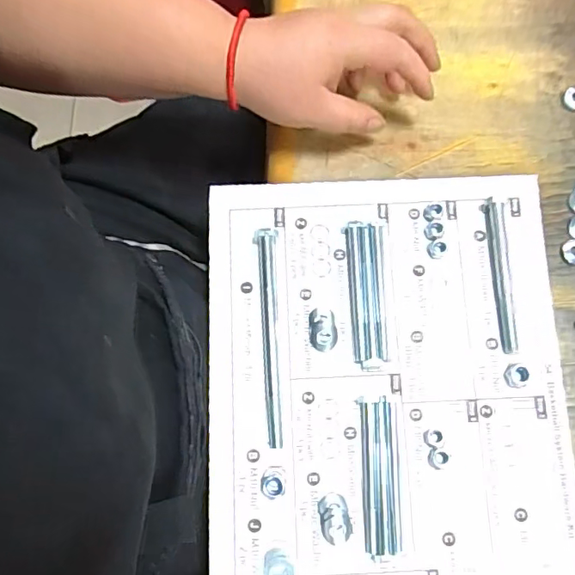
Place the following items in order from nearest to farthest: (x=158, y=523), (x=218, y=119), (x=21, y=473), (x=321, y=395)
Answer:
(x=21, y=473), (x=158, y=523), (x=321, y=395), (x=218, y=119)

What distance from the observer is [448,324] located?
357 mm

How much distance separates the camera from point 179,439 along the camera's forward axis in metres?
0.334

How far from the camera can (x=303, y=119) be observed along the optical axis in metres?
0.367

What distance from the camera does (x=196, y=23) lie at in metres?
0.343

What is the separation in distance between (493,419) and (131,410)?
0.765 feet

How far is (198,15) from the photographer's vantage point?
346mm

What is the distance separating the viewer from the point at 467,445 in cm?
33.0

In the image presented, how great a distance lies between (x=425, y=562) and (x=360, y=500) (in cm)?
5.6

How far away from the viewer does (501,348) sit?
34.8cm

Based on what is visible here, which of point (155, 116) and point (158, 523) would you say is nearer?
point (158, 523)

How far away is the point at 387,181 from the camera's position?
38.8 cm

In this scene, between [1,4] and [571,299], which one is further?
[571,299]

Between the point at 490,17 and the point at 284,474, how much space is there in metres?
0.395

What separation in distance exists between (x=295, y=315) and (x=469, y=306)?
0.408 feet

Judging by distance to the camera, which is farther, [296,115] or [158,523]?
[296,115]

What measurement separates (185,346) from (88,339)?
132mm

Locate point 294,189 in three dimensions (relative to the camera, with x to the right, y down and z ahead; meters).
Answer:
(0.006, -0.071, 0.388)

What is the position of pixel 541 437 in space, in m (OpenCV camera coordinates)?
(0.171, 0.100, 0.329)

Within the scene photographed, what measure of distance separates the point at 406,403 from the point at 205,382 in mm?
138

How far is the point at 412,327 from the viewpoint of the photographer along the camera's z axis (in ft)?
1.173

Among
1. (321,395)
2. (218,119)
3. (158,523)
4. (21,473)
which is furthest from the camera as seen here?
(218,119)

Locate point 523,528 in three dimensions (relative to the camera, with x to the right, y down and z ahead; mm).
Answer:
(153, 156, 313)
